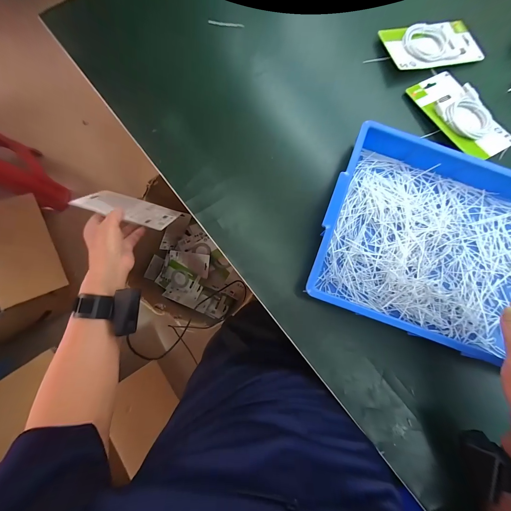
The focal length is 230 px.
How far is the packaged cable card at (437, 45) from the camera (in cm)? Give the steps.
Edges: (386, 51), (473, 38)
True size ≈ 15.7 cm
Size in pixels = √((473 − 386)² + (51 − 38)²) = 88 px
Distance from the camera = focal length × true size ÷ size in pixels = 230 × 15.7 ÷ 88 = 41.0 cm
